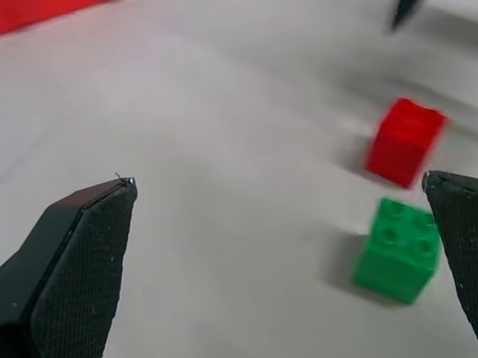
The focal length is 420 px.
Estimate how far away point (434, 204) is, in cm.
10.1
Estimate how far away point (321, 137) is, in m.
0.27
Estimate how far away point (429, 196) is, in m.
0.10
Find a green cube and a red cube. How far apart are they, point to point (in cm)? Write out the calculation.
Green cube: pixel (399, 260), depth ≈ 16.9 cm
Red cube: pixel (410, 127), depth ≈ 22.4 cm
Offset across the image ≈ 6.5 cm
Depth offset = 22.4 − 16.9 = 5.5 cm
Total distance = √(offset across the image² + depth offset²) = √(6.5² + 5.5²) = 8.5 cm
